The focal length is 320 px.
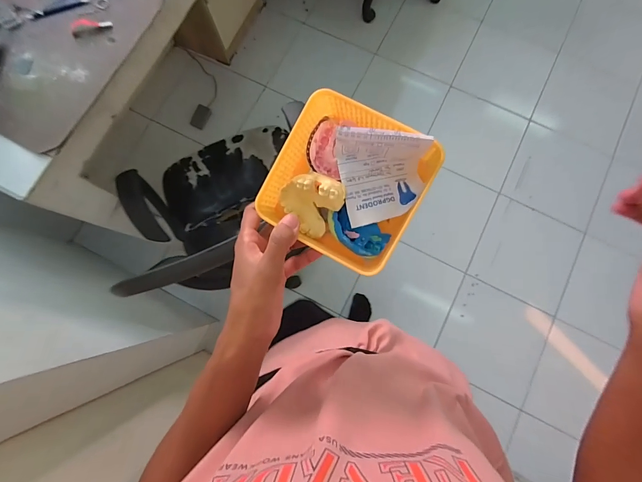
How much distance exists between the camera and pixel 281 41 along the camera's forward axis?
157.8cm

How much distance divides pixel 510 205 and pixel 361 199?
1.352 metres

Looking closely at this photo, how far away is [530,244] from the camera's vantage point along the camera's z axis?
1390 millimetres

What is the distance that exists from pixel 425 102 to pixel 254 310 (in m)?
1.565

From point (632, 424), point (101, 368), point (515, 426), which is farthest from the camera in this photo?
point (515, 426)

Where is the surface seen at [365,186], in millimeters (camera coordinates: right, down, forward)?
(42, -52, 307)

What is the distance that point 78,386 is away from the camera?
611 millimetres

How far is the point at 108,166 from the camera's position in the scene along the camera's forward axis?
140.1 cm

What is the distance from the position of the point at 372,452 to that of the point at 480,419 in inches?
8.98

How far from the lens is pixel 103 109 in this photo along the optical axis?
0.691 metres

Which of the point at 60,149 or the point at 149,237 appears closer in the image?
the point at 60,149

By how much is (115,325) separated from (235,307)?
1.964 feet

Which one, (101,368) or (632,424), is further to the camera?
(101,368)

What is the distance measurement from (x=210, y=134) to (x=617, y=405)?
1.599 meters

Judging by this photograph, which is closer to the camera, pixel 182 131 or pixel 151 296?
pixel 151 296

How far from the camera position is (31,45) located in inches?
26.97

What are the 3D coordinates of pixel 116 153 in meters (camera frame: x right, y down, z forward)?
(-0.914, -0.394, 1.415)

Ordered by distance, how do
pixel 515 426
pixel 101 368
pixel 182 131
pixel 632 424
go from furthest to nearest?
pixel 182 131 > pixel 515 426 > pixel 101 368 > pixel 632 424

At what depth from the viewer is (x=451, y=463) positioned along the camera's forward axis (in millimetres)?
238

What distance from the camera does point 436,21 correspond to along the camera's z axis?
159.4cm

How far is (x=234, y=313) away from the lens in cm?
28.7

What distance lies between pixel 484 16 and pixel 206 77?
4.575 feet

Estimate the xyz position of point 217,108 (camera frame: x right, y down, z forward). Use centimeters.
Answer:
(-49.5, -63.6, 151.0)
